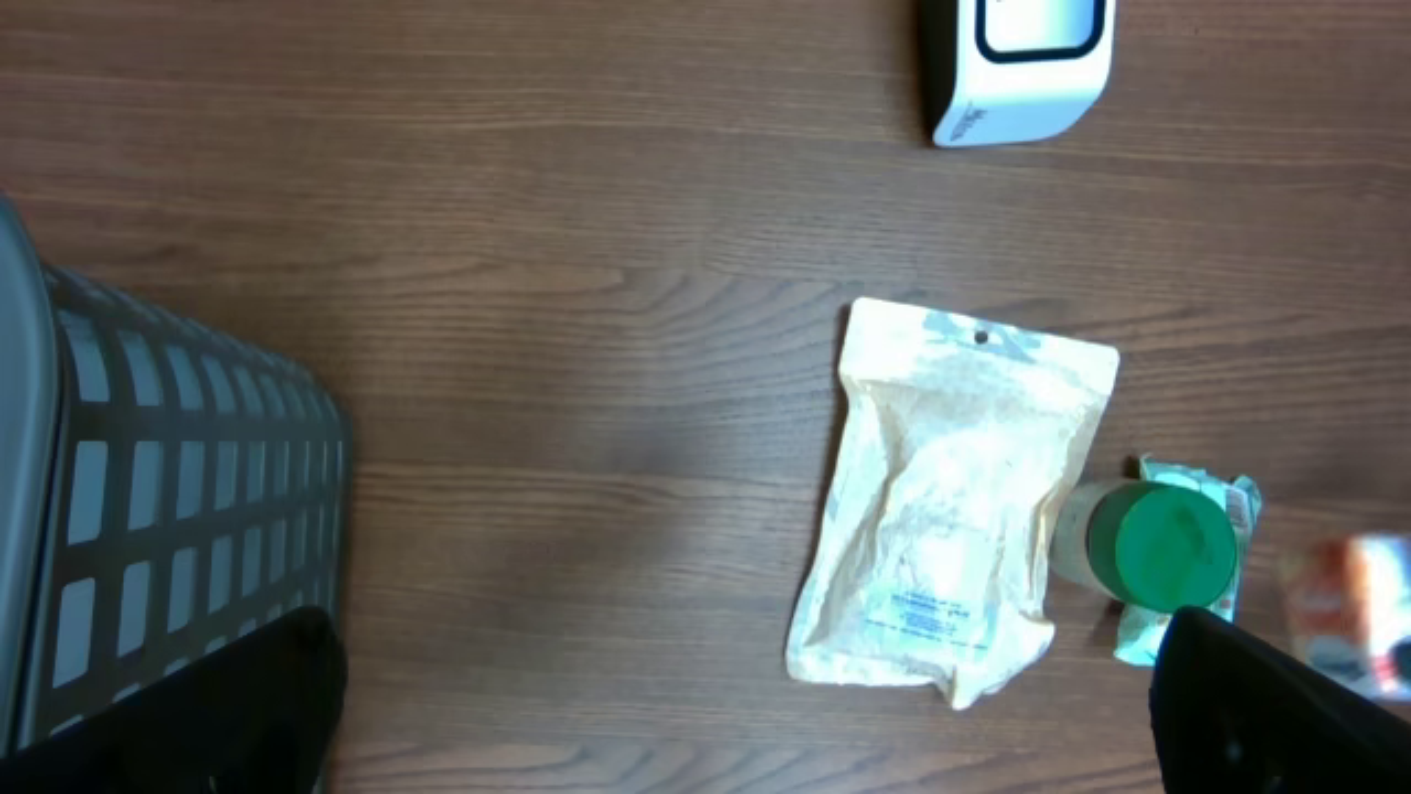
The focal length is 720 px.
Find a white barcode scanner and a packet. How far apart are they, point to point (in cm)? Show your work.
White barcode scanner: at (1017, 54), depth ≈ 38.5 cm
Packet: at (977, 395), depth ≈ 41.9 cm
Gap in the image plane ≈ 18.5 cm
Depth gap = 41.9 - 38.5 = 3.4 cm
Distance = √(gap in the image plane² + depth gap²) = √(18.5² + 3.4²) = 18.8 cm
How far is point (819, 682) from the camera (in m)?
0.430
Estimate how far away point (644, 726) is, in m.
0.423
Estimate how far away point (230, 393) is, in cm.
25.9
